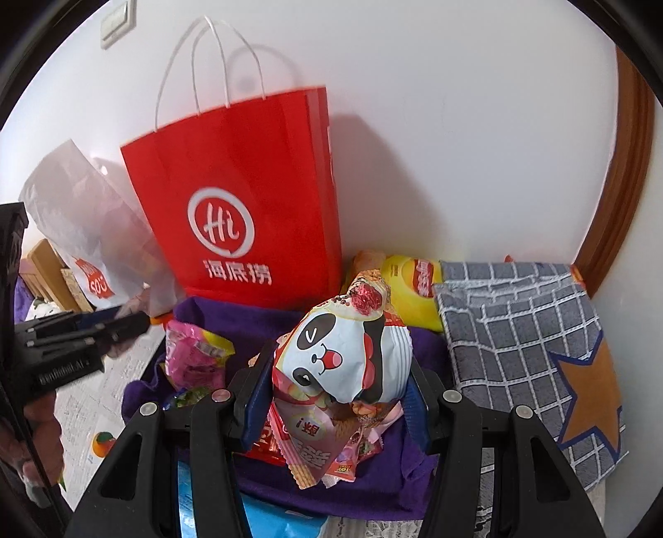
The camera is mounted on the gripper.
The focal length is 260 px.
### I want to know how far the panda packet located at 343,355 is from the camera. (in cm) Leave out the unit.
8.1

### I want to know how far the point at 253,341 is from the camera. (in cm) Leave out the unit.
30.6

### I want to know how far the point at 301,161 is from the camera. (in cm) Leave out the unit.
17.9

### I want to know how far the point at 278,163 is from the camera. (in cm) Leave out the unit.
18.3

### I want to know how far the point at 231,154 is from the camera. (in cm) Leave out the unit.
18.1

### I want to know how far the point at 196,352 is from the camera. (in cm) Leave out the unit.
23.2

